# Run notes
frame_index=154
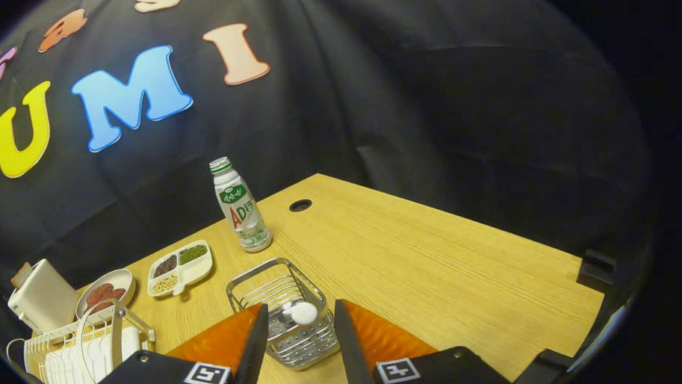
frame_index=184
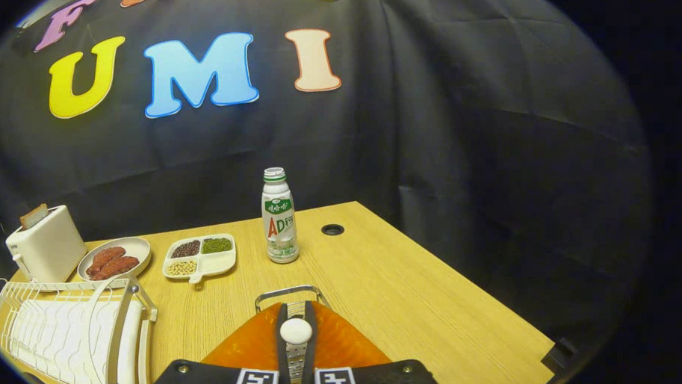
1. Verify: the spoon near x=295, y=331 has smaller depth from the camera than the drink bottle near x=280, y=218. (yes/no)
Yes
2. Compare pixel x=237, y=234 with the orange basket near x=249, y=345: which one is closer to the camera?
orange basket near x=249, y=345
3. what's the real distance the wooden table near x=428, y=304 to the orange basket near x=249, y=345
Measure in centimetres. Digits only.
32
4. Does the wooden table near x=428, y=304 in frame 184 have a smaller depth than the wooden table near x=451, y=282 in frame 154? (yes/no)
No
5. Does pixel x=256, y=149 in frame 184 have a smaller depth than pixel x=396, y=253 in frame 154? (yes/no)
No
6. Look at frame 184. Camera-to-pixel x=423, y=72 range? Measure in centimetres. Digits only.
77
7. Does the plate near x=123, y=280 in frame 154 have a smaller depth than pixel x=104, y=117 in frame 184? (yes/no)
Yes
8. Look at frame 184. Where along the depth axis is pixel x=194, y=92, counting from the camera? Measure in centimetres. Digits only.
59
